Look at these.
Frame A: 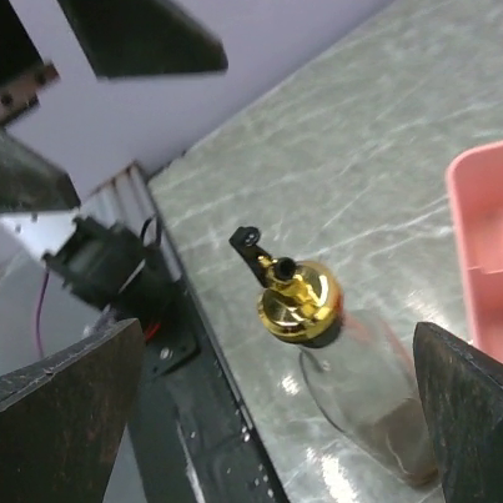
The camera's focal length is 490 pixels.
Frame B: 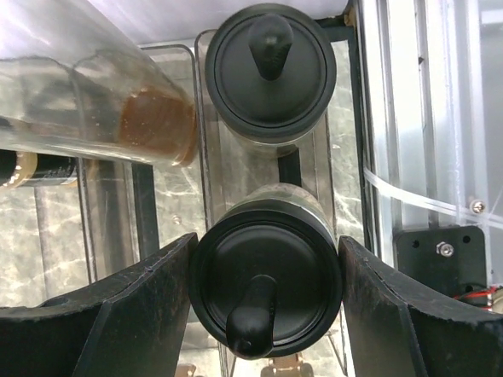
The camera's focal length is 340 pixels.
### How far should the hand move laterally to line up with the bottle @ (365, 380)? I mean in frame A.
Probably 4.0 cm to the right.

